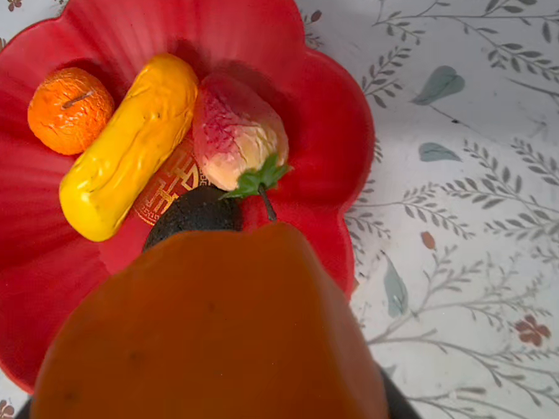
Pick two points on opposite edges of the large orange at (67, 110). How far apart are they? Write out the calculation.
True size ≈ 4.9 cm
Edge pixels: (44, 143), (93, 76)
Apparent size = √((93 − 44)² + (143 − 76)²) = 83 px
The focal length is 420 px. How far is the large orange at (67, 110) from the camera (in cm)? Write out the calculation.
Depth = focal length × true size ÷ apparent size = 420 × 4.9 ÷ 83 = 24.8 cm
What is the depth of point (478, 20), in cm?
26.0
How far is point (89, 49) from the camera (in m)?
0.278
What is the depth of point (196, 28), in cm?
27.0
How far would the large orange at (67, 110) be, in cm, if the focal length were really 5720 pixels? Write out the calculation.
Depth = focal length × true size ÷ apparent size = 5720 × 4.9 ÷ 83 = 337.7 cm
